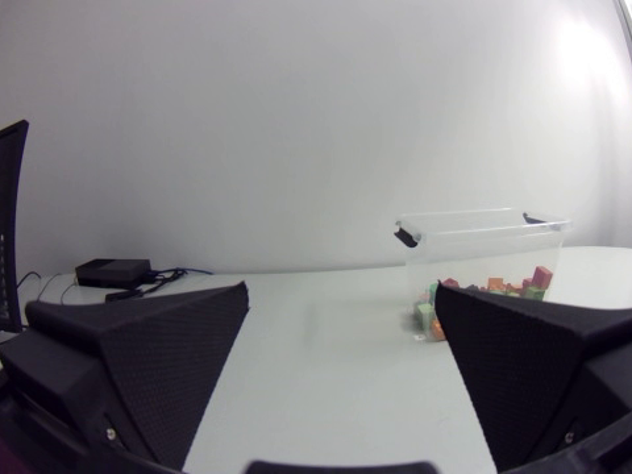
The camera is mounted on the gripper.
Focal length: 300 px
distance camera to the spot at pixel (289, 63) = 0.707 m.
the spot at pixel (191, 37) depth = 0.690 m.
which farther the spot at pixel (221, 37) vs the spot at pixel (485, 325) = The spot at pixel (221, 37).
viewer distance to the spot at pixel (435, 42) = 0.675 m.
